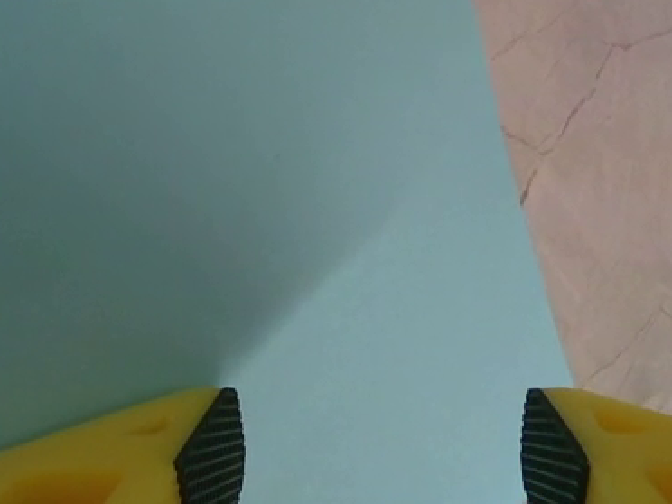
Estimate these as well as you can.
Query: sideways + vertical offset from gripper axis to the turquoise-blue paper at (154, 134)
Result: left: 2.7 cm / up: 3.8 cm
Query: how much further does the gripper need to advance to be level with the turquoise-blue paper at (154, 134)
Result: about 0.8 cm
